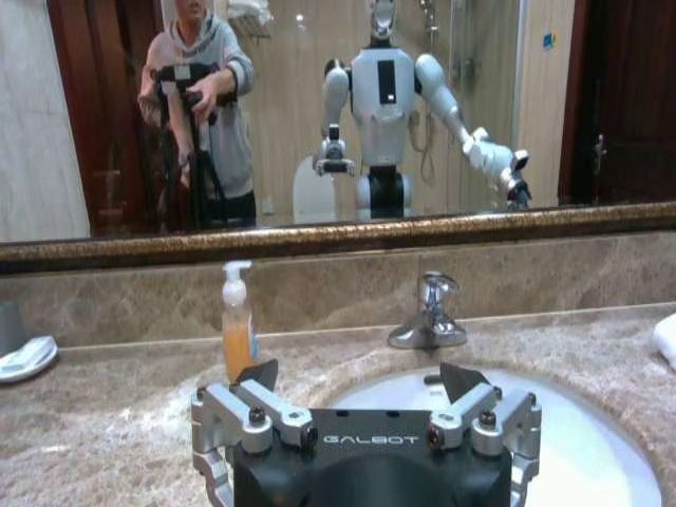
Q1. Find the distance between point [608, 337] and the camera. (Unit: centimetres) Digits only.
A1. 66.2

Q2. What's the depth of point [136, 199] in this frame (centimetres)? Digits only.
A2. 175.5

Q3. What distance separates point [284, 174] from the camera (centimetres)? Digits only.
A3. 252.0

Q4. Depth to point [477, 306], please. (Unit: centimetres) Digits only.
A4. 74.5

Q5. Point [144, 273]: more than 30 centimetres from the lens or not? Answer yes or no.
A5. yes

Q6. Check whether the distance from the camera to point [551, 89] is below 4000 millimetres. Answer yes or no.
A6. yes

